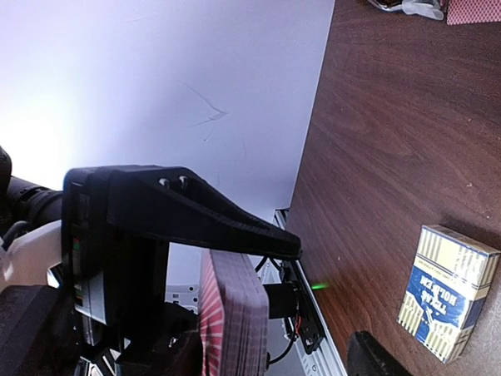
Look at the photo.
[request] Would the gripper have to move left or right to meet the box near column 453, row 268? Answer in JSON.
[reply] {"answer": "right"}
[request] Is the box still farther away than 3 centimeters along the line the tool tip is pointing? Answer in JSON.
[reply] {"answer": true}
